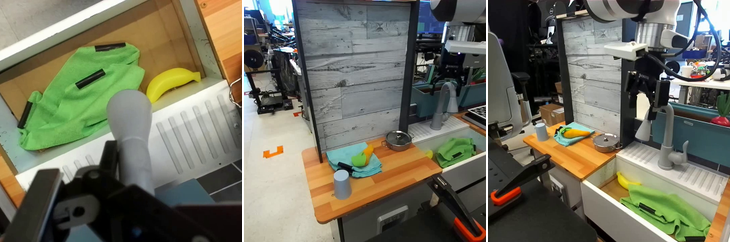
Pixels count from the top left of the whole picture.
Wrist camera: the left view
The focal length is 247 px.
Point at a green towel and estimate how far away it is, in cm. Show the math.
Pixel: (91, 94)
Opposite edges: (25, 150), (134, 46)
Size in the image = √((134 - 25)² + (150 - 46)²) = 151 px
Real size ≈ 24.6 cm
Distance from the camera = focal length · real size / size in the image = 247 · 24.6 / 151 = 40.2 cm
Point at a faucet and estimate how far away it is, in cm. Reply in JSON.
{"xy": [131, 117], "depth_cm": 18.5}
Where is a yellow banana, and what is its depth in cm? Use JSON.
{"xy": [170, 82], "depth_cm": 40.3}
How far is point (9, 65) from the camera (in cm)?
39.0
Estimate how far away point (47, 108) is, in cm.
40.3
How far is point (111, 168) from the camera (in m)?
0.124
